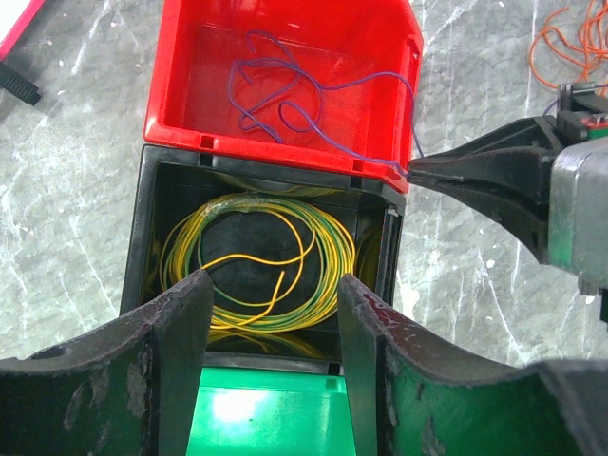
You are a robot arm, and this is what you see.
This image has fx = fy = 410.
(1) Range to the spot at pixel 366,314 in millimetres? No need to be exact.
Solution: 103
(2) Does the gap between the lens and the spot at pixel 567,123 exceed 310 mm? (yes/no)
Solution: no
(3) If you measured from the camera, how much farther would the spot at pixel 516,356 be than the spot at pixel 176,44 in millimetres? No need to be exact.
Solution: 130
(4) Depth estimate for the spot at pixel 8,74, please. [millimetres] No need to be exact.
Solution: 247
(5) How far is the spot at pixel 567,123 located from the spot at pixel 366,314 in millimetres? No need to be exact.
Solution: 144
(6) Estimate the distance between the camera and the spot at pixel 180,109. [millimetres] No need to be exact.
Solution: 276
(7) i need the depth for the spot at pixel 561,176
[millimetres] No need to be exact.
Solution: 132
